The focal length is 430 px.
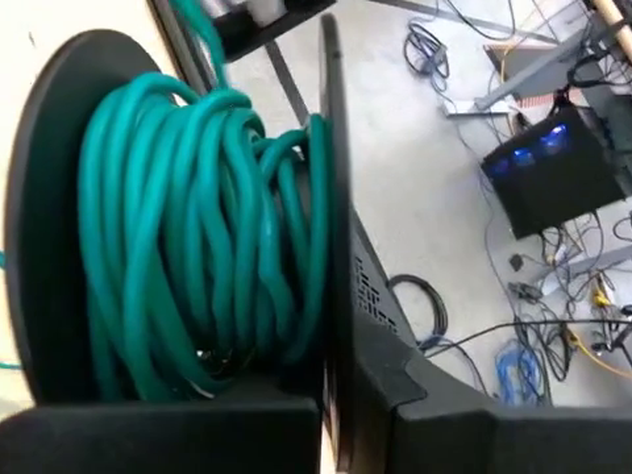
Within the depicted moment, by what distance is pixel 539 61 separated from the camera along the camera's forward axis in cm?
227.5

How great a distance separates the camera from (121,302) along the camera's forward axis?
7.5 cm

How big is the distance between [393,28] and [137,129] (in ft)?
8.225

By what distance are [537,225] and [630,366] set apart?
826mm

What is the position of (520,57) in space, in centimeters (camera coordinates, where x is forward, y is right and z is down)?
(310.7, 144.1, -127.1)

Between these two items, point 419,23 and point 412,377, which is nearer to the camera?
point 412,377

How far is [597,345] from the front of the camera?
2.213 metres

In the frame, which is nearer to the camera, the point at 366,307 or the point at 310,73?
the point at 366,307

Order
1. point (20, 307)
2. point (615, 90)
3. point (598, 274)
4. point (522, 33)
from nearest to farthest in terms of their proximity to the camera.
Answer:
point (20, 307) → point (615, 90) → point (598, 274) → point (522, 33)

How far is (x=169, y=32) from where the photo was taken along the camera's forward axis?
1.156 ft

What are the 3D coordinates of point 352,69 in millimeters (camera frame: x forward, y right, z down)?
(1919, 158, -750)

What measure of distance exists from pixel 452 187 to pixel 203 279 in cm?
207.4

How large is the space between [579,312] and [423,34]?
5.665 feet

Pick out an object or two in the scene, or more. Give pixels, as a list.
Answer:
- teal-green cord [198, 225]

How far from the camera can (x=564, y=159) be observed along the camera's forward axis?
2.016 m

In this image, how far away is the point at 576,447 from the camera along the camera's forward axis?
37mm

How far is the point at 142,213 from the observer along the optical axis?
0.074 meters

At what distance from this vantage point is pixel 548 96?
2.729 meters
